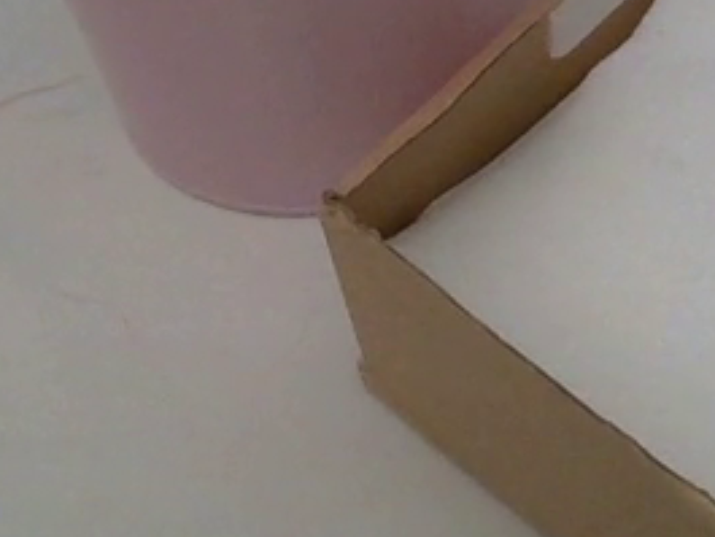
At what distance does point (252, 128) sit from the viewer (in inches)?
8.20

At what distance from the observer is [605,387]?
6.10 inches

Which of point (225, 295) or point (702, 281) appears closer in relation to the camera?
point (702, 281)

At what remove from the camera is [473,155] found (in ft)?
0.598

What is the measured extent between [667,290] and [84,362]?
11.4cm

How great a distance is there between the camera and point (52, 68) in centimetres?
27.0

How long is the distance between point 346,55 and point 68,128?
9.2 centimetres

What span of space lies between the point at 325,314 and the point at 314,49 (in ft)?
0.171

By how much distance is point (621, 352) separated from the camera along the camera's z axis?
0.157 m

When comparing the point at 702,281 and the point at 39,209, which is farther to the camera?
the point at 39,209

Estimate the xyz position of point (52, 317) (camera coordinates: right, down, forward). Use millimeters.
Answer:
(-62, 10, 221)

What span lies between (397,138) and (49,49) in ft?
0.478

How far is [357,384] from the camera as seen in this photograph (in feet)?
0.655

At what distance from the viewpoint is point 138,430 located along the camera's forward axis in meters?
0.202

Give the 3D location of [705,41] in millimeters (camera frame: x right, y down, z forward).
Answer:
(64, -42, 190)

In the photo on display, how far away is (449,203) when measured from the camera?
179 millimetres

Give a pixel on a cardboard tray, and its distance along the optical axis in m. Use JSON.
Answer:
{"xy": [600, 465], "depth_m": 0.137}
